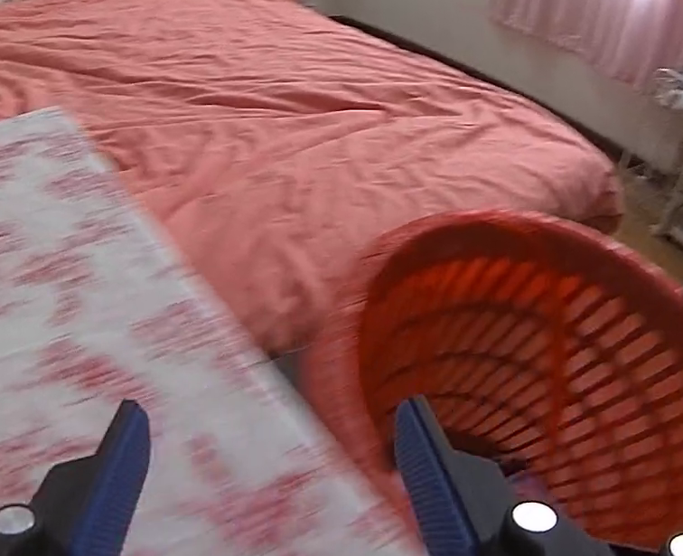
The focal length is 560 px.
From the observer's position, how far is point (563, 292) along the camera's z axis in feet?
1.272

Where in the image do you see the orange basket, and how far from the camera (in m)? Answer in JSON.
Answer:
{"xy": [550, 350], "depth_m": 0.413}

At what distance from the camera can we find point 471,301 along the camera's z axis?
40.3 centimetres

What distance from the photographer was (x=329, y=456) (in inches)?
8.28

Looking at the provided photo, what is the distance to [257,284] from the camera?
642 millimetres

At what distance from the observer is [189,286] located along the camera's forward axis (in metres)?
0.270

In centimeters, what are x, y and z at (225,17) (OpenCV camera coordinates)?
(-32.7, -77.1, 149.3)

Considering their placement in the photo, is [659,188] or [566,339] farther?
[659,188]

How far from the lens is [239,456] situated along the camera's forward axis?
204 millimetres

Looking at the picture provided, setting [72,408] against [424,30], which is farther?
[424,30]

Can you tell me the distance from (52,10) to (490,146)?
1416 millimetres

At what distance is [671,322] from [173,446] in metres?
0.326

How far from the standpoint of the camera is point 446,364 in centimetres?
43.8

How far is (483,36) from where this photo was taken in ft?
8.206

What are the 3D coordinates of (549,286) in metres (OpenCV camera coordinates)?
(0.153, 0.006, 0.389)

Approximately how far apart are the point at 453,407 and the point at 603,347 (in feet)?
0.474

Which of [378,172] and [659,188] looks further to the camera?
[659,188]

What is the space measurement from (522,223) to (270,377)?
0.709 ft
